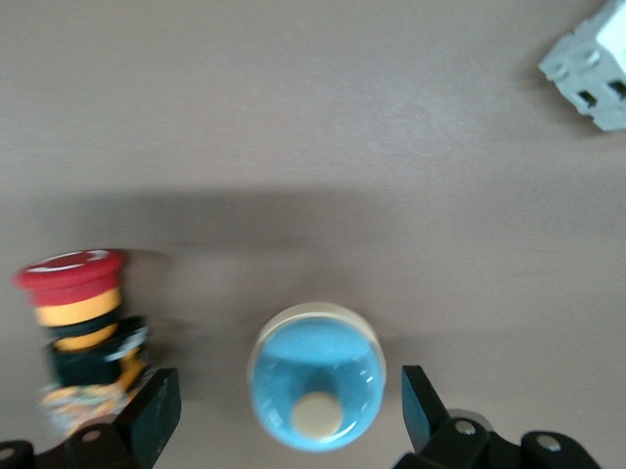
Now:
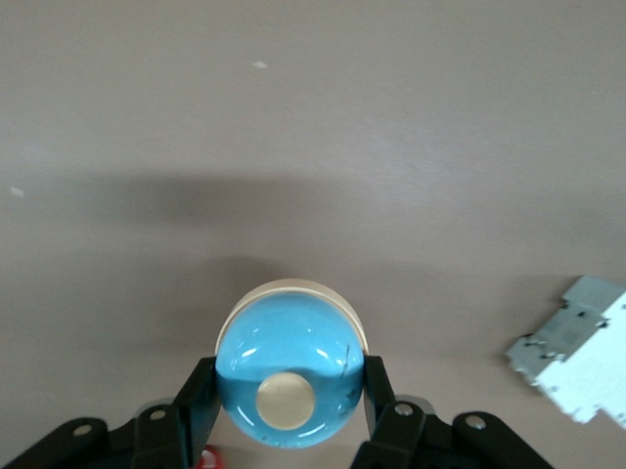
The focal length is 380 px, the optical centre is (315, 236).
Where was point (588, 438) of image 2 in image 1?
out of view
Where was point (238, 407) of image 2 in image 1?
moved
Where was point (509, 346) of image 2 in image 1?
[542, 54]
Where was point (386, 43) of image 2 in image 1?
out of view
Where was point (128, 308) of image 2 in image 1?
out of view
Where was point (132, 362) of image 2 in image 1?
out of view
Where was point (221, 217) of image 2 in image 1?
out of view
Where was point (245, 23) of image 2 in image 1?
out of view
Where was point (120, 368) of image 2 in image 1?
out of view
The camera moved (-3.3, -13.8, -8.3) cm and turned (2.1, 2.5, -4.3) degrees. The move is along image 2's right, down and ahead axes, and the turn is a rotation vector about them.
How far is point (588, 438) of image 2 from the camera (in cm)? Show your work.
Same point in image 1: out of view, so can't triangulate
Depth by eye ≈ 26.1 cm
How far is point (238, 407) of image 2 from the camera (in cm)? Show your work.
Same point in image 1: it moved, so can't triangulate
Depth by eye ≈ 13.5 cm
